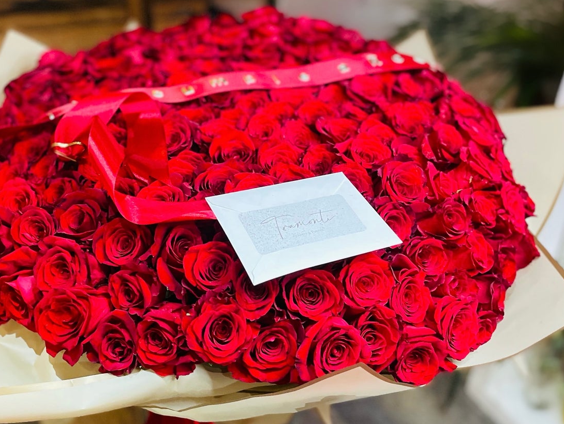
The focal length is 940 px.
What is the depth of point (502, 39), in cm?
177.7
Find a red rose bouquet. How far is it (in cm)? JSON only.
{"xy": [159, 249], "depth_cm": 94.5}
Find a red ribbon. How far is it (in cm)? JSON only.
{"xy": [149, 125], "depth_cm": 103.2}
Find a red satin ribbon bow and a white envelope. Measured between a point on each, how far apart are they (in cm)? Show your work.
Red satin ribbon bow: at (128, 157), depth ~ 100.9 cm
White envelope: at (300, 224), depth ~ 96.2 cm
Gap in the image plane ~ 19.6 cm
Depth gap = 100.9 - 96.2 = 4.7 cm
Straight-line distance = sqrt(gap in the image plane**2 + depth gap**2) = sqrt(19.6**2 + 4.7**2) = 20.2 cm
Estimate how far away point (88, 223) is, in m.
0.971
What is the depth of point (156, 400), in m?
0.964
